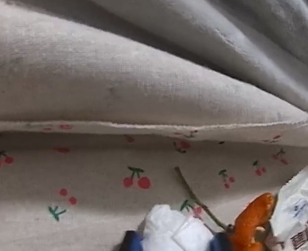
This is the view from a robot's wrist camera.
(1) What depth does the camera see the crumpled tissue at (175, 250) at? Answer in centimeters. Just the number.
Solution: 10.8
(2) Along the viewing direction, how far away is the point at (136, 50)? Answer in centimeters. Just the number.
Solution: 10.3
(3) How far away does the point at (261, 113) sit from the point where this was shot? Answer in centimeters. Just the number.
Solution: 13.9
(4) Please estimate how far the point at (266, 37) lies from the crumpled tissue at (175, 250). Answer in centimeters. Just the number.
Solution: 11.3
(5) Give me the depth of the point at (300, 44). Answer in centimeters. Just the number.
Solution: 14.4
